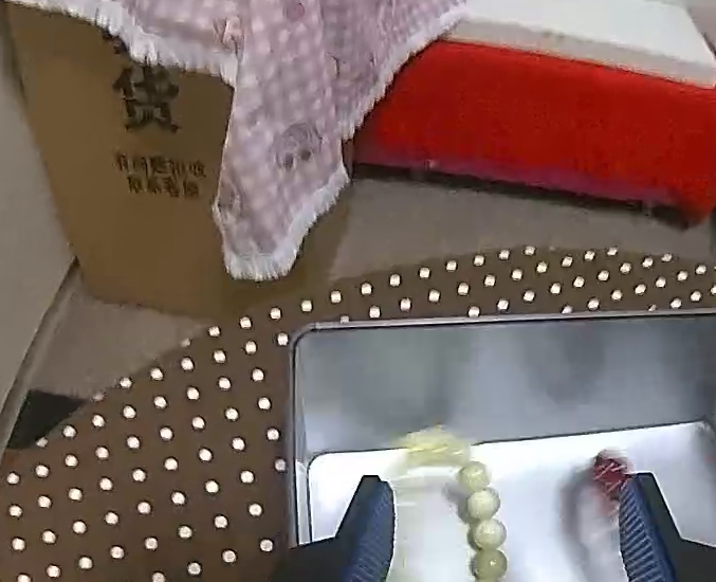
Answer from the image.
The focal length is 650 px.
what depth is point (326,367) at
6.5 in
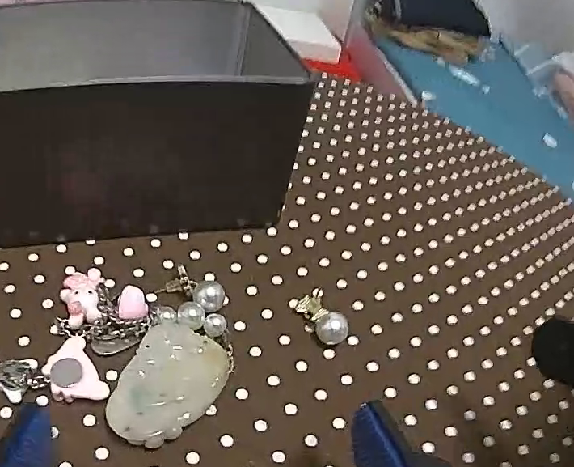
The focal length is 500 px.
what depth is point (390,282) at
8.1 in
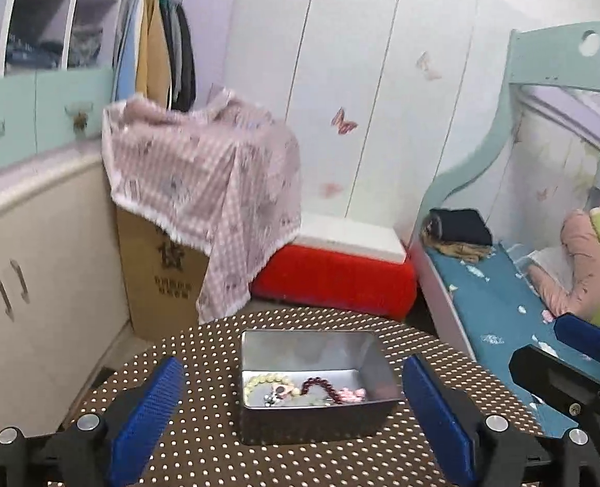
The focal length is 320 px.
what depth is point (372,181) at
62.8 in
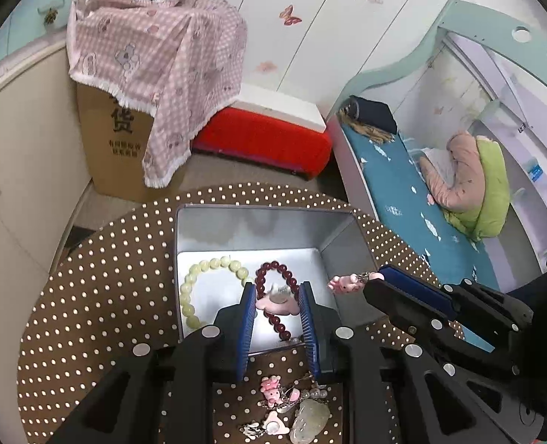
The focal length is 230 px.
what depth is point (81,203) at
32.6 in
